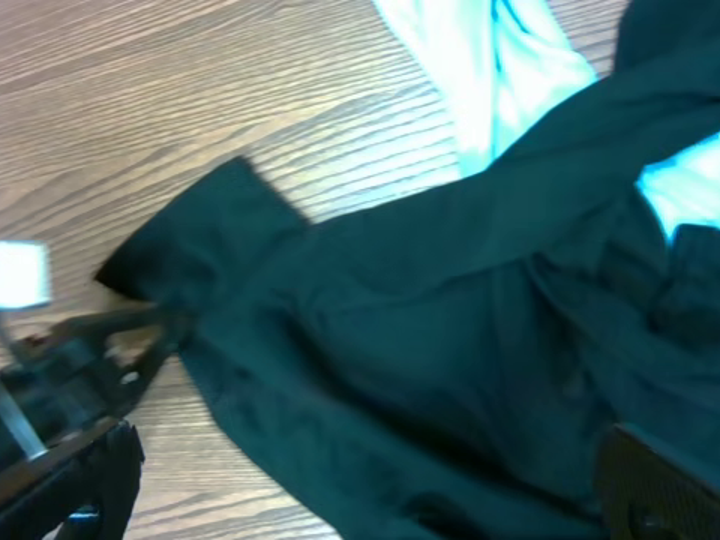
(1) Please estimate the fingertips' distance from the black garment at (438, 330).
Solution: around 24.9 centimeters
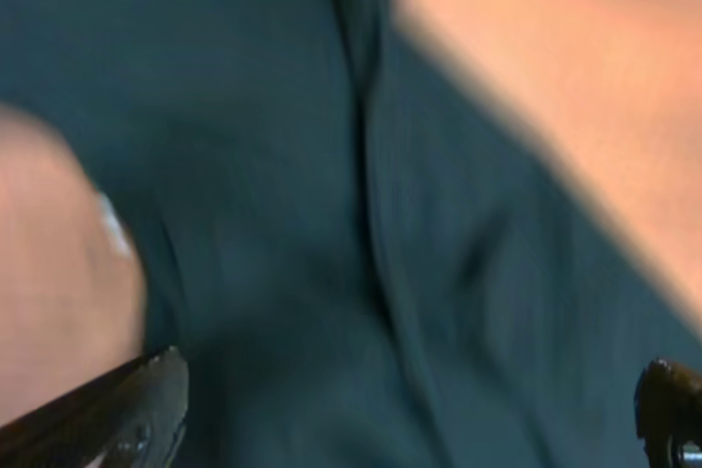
(2) Please estimate the fingertips' distance from the black garment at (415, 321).
Solution: around 20.8 centimeters
